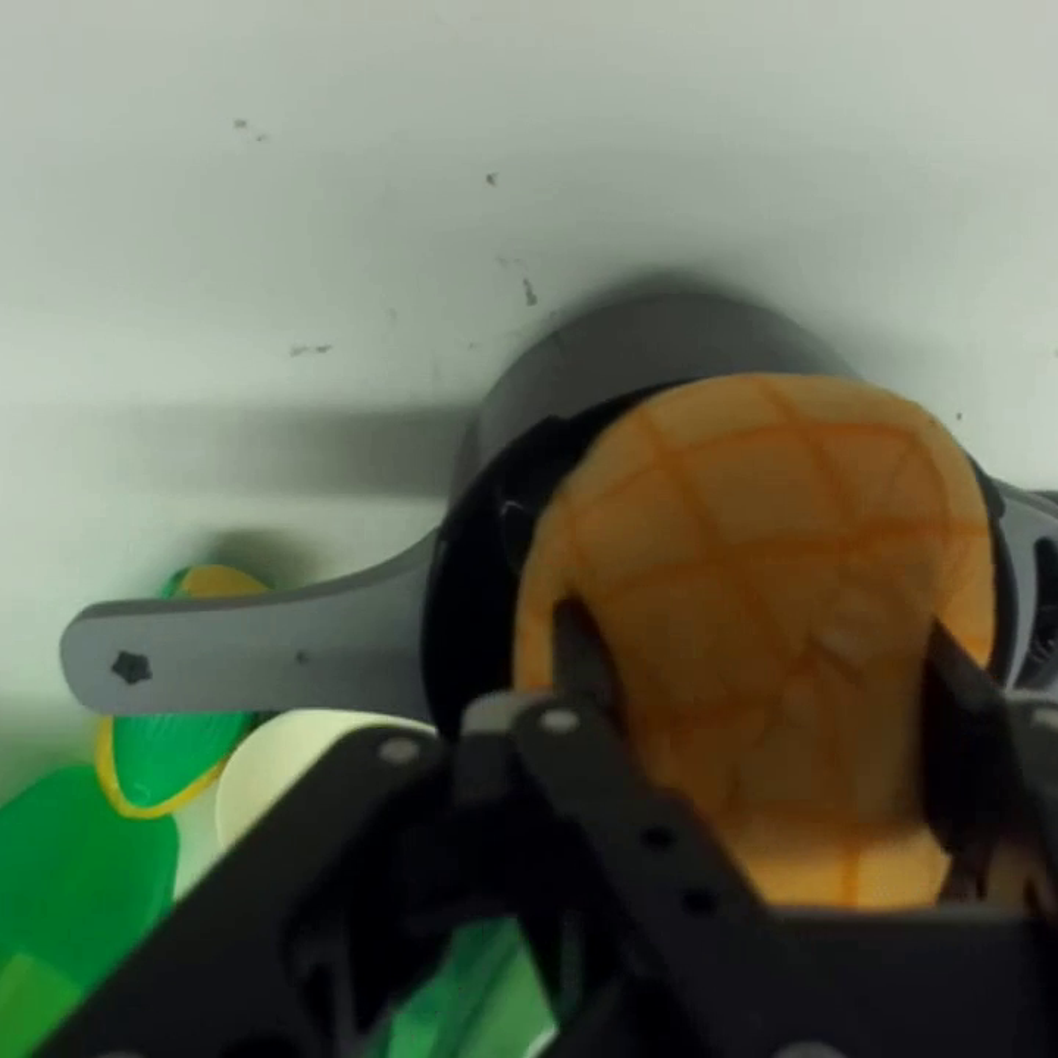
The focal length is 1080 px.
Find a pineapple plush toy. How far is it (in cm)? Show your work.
Position in the image: (764, 588)
Edges: (522, 580), (923, 665)
Size in the image = √((923 - 522)² + (665 - 580)²) = 410 px
Real size ≈ 5.8 cm
Distance = focal length · real size / size in the image = 1080 · 5.8 / 410 = 15.3 cm
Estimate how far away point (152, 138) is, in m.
0.255
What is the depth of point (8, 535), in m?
0.300
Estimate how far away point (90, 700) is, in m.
0.216
